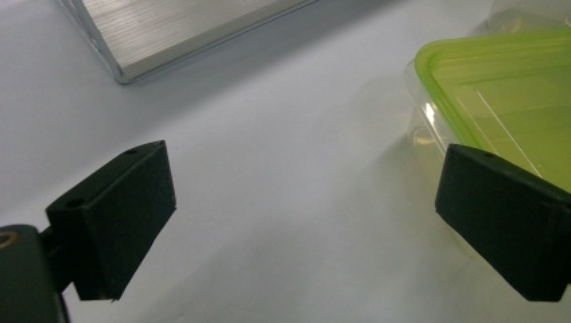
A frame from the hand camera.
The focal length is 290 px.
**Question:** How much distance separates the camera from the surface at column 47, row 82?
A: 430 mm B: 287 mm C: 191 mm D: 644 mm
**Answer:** C

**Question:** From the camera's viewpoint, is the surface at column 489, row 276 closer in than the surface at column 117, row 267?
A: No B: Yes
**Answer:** A

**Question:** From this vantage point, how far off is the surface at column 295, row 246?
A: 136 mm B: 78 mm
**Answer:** A

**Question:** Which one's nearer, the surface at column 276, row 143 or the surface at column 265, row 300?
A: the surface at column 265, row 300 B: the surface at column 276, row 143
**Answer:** A

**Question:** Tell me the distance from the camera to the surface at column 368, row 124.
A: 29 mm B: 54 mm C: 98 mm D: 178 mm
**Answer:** D

